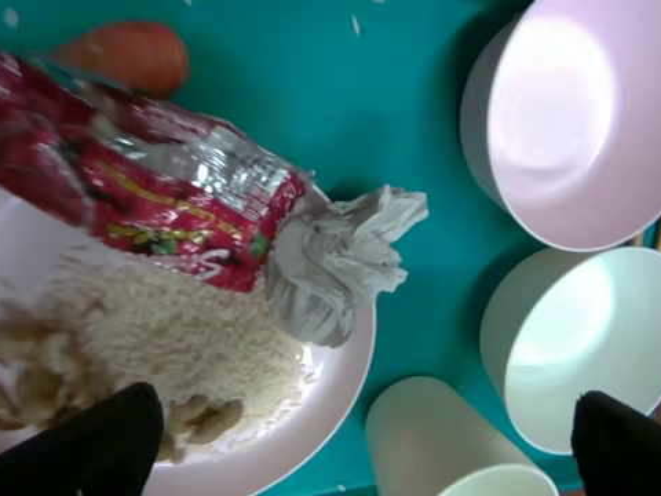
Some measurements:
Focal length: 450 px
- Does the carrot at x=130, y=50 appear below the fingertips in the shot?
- No.
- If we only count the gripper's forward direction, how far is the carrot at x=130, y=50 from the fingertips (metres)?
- I'd say 0.094 metres.
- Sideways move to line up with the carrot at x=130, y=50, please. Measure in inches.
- It comes to 3.2 inches left.
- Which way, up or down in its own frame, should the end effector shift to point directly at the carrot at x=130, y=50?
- Go up.
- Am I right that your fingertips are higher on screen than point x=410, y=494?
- Yes.
